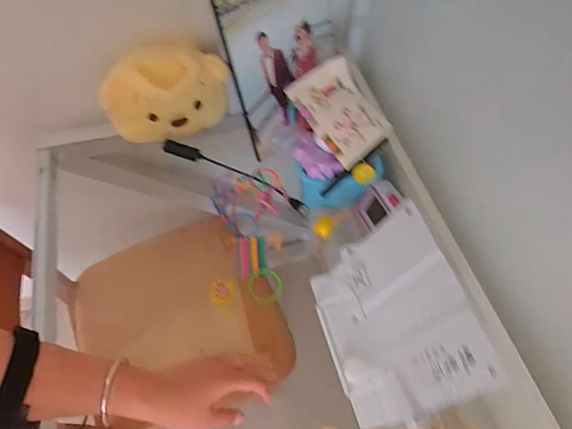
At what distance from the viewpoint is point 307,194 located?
2.049 ft

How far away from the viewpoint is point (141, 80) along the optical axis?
1.920 feet

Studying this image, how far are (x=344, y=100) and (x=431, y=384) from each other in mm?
384

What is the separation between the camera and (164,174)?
2.909 feet

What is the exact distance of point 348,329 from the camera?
54.6 cm

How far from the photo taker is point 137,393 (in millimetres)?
401

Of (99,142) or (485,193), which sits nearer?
(99,142)

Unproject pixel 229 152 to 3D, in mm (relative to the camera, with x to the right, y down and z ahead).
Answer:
(-111, -123, 806)

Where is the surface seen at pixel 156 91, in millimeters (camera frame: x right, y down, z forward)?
(-187, -178, 594)

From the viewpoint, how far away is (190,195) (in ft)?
2.982

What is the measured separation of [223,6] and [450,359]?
507 millimetres

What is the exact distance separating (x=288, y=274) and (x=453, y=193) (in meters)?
0.605

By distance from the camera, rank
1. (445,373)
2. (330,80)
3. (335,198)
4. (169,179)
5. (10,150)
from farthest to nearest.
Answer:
(169,179)
(10,150)
(335,198)
(330,80)
(445,373)

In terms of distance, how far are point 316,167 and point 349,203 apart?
0.106 m

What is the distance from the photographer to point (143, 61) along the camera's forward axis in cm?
57.0

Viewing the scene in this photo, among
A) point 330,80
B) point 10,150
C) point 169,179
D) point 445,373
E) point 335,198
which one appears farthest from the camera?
point 169,179

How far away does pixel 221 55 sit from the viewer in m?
0.627

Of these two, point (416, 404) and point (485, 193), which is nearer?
point (416, 404)

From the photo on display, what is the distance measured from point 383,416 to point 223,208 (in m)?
0.357

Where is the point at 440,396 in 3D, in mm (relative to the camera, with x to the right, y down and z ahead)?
(165, 195, 438)

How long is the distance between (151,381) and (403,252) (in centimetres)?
31.0

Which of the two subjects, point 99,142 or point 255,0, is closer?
point 255,0

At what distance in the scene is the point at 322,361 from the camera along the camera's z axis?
3.999 ft
